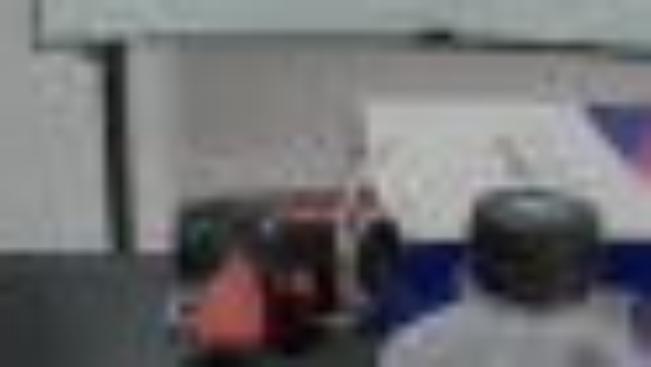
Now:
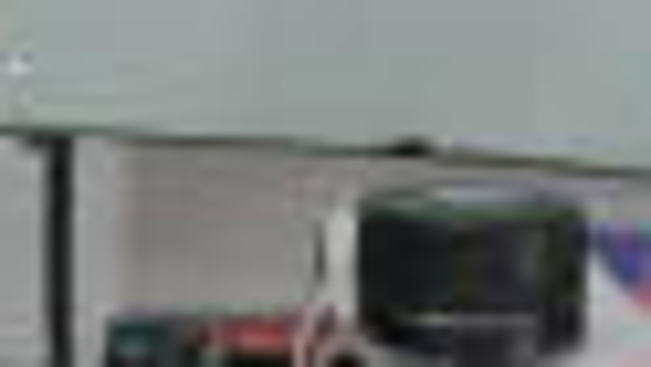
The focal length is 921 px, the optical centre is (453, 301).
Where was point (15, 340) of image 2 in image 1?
[81, 230]
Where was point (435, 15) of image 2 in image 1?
out of view
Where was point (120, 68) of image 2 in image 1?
out of view
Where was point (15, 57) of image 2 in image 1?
out of view
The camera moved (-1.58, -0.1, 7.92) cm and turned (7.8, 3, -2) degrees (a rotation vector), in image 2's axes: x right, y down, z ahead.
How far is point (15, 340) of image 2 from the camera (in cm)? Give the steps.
Match in image 1: (81, 230)
Lens distortion: too large to triangulate
Depth by eye ≈ 127.0 cm
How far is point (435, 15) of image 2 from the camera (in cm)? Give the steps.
Match in image 1: out of view, so can't triangulate
Depth by eye ≈ 81.2 cm
